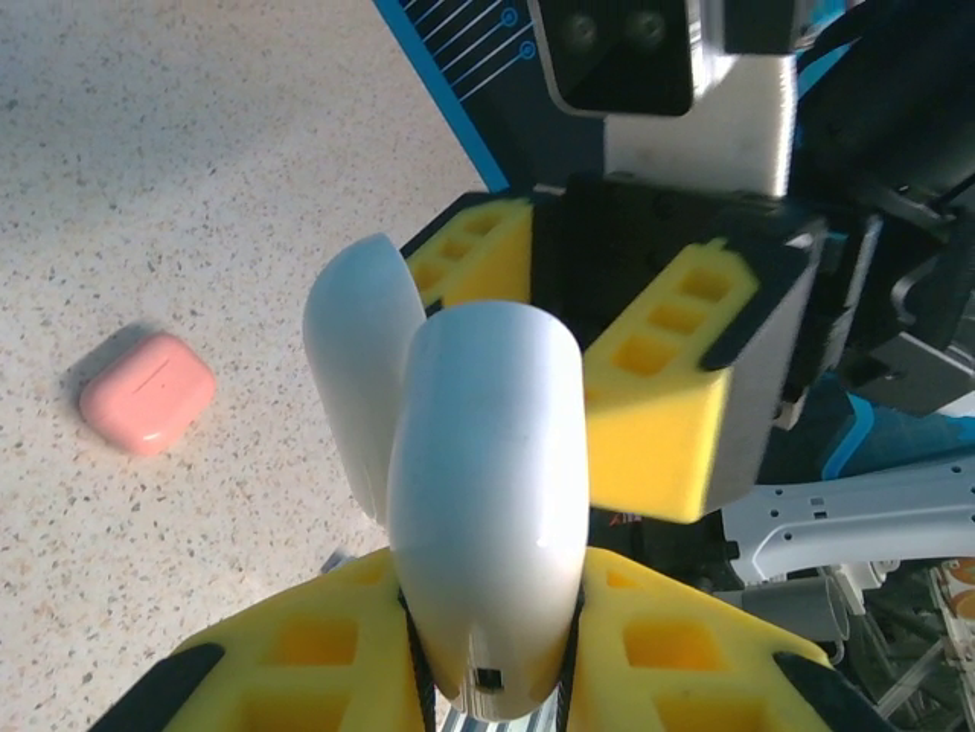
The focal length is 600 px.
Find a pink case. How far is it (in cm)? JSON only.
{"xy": [147, 397], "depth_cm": 27.7}
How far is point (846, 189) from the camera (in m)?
0.188
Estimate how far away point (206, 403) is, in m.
0.304
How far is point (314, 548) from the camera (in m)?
0.343
